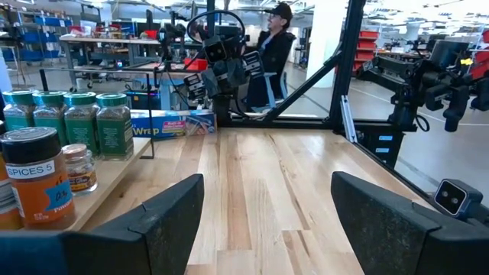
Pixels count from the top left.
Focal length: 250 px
Forward distance along the gripper's pointing direction, fingertips to the jar at pixel 114,125? A rough figure will do.
28 cm.

How far sideways must you move the gripper to be aligned with the jar at pixel 114,125? A rough figure will do.
Left 22 cm.

The blue label at pixel 58,193 — left of the gripper or not? (Y/N)
Y.

The blue label at pixel 58,193: does the gripper go up or down in its camera picture to point straight at it?
Down.

how far ahead of the gripper tips is the blue label at pixel 58,193 along its axis
A rough figure will do.
12 cm.

